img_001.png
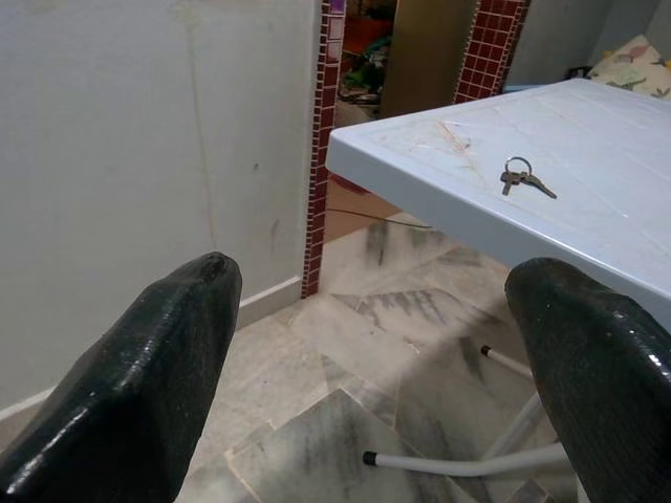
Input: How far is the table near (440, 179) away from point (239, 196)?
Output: Approximately 27.2 in.
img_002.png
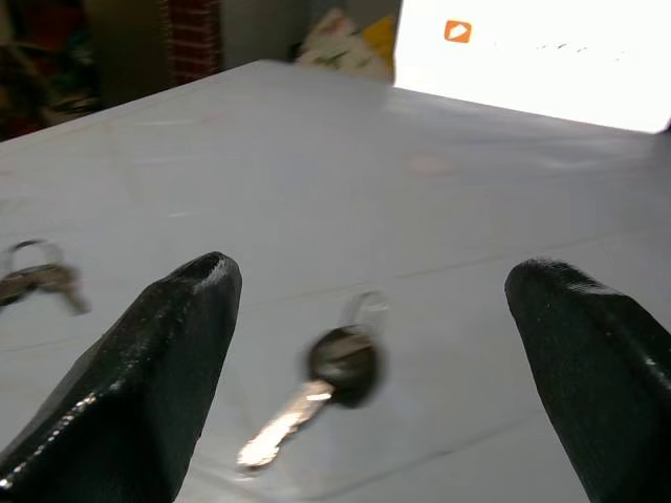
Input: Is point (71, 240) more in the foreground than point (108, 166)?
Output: yep
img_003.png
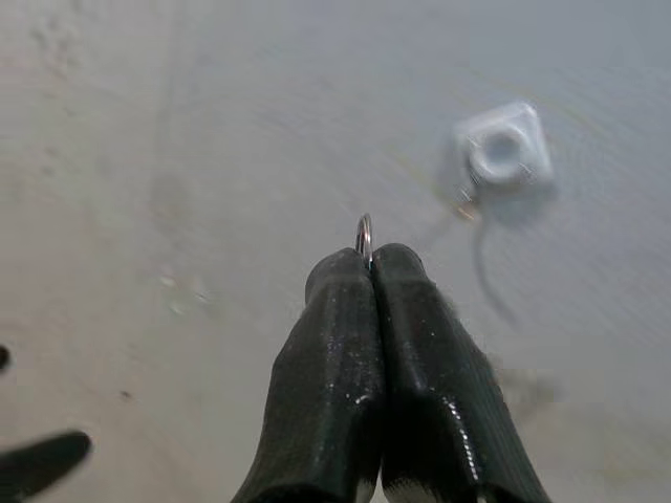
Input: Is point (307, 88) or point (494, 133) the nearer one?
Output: Point (494, 133).
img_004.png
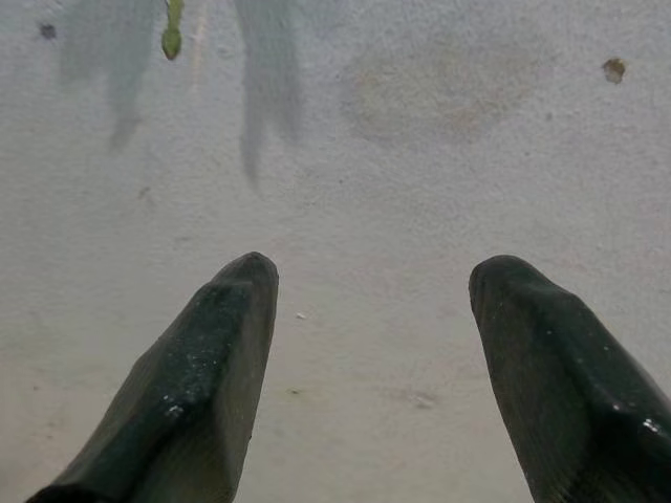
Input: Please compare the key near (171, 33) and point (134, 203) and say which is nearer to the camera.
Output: The nearer one is the key near (171, 33).
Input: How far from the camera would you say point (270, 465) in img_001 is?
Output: About 35.1 in from the camera.
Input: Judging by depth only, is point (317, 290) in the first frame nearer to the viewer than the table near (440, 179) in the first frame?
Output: nope
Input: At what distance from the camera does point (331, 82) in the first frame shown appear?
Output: I'd say 39.8 in.
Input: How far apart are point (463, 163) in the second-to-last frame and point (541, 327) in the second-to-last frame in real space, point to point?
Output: ~3.8 in
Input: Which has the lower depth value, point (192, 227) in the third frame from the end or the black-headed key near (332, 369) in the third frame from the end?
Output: The black-headed key near (332, 369) in the third frame from the end is in front.
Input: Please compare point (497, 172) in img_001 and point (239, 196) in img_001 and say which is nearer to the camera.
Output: It's point (497, 172) in img_001.
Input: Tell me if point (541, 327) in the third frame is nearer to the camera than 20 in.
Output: yep
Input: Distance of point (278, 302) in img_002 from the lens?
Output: It's 9.7 in away.
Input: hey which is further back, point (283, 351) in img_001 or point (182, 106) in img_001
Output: It would be point (283, 351) in img_001.
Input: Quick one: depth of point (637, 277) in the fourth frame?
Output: Approximately 7.3 in.
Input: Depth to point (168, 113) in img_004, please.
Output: The depth is 7.6 in.
